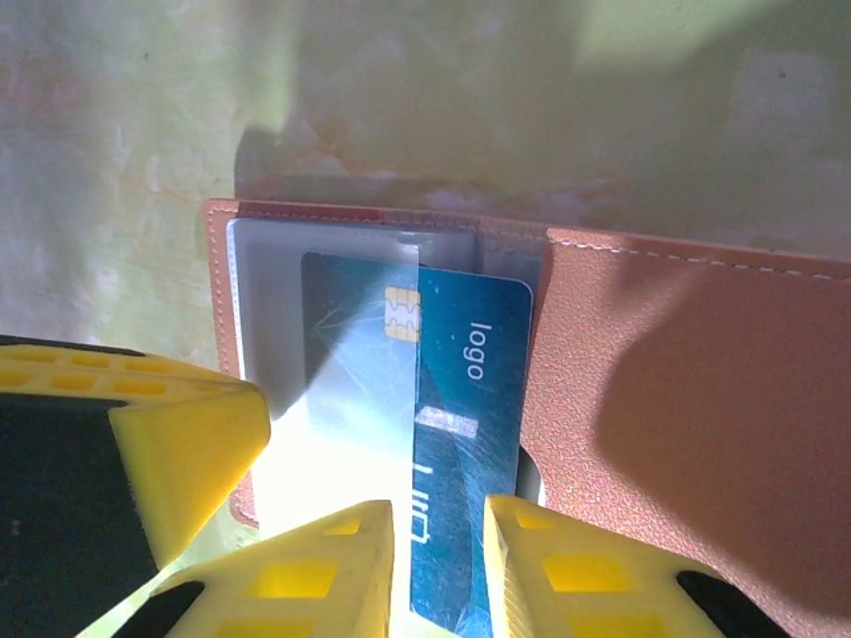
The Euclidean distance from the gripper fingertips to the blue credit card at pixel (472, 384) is 0.026 m.
